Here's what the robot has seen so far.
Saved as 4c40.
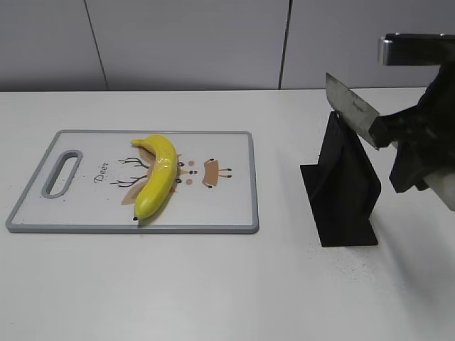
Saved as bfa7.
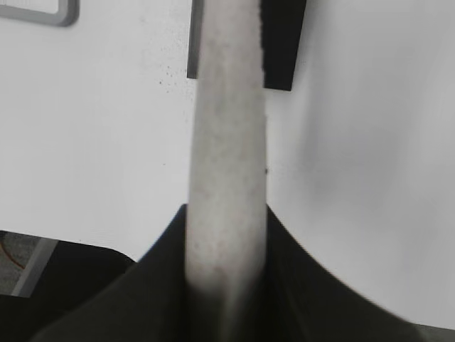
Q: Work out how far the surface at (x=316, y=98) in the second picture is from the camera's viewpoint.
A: About 26.2 centimetres.
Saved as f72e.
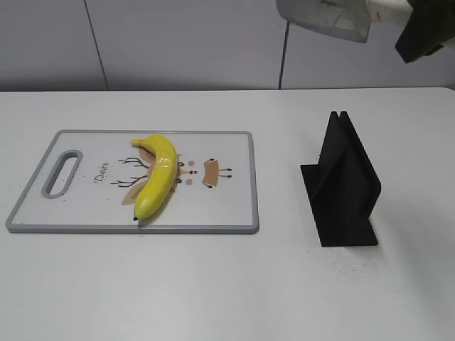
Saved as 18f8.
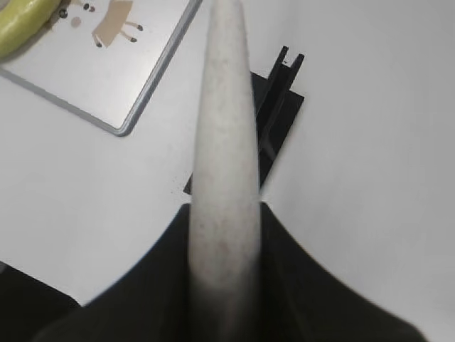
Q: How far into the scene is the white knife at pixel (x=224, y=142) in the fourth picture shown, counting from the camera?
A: About 9.5 centimetres.
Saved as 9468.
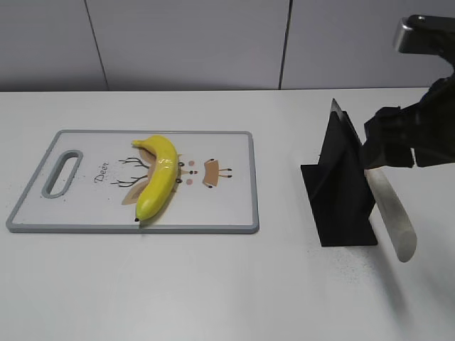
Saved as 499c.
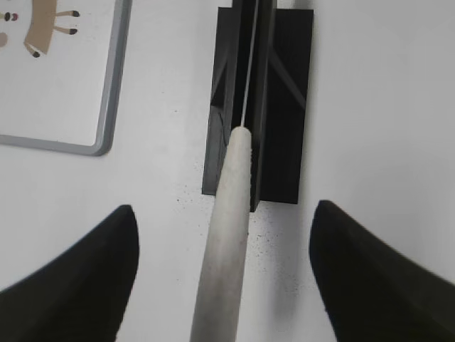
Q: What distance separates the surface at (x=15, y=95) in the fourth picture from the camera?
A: About 39.9 centimetres.
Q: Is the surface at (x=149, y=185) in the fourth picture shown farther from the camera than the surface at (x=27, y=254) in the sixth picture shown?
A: Yes.
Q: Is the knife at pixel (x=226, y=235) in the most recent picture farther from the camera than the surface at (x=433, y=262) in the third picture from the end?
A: No.
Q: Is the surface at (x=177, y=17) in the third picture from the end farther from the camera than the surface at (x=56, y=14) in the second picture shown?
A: Yes.
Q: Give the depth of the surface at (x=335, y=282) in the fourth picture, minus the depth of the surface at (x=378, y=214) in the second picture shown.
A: -21.2 centimetres.
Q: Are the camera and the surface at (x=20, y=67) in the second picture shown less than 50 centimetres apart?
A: Yes.
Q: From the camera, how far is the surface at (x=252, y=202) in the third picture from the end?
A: About 9.4 centimetres.
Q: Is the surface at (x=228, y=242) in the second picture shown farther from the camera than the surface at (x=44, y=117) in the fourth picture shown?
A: No.
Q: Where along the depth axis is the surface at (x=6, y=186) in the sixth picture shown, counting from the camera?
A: About 31.2 centimetres.
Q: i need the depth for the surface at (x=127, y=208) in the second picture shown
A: About 30.5 centimetres.
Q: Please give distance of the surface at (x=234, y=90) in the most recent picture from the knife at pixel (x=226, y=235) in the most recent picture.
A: About 6.6 centimetres.
